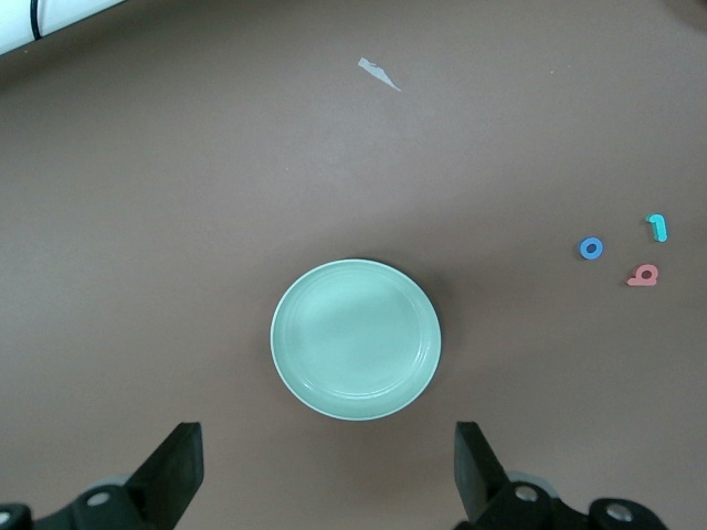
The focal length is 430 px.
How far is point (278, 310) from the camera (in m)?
0.49
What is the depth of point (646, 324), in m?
0.50
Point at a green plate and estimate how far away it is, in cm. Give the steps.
Location: (357, 337)
Edge pixels: (271, 340), (440, 340)
Size in pixels = 440 − 271 = 169 px
Physical size ≈ 19.6 cm
Distance = focal length × physical size ÷ size in pixels = 430 × 19.6 ÷ 169 = 49.9 cm
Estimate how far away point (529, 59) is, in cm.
45.0
